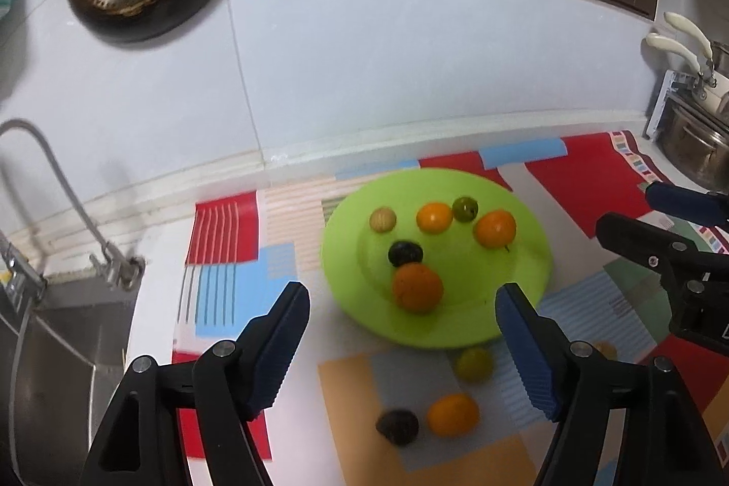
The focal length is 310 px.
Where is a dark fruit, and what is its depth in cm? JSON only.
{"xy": [398, 425], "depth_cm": 16.2}
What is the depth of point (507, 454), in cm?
15.7
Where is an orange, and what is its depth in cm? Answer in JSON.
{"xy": [418, 290], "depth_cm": 22.8}
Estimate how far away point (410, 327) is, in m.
0.226
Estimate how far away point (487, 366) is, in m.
0.195
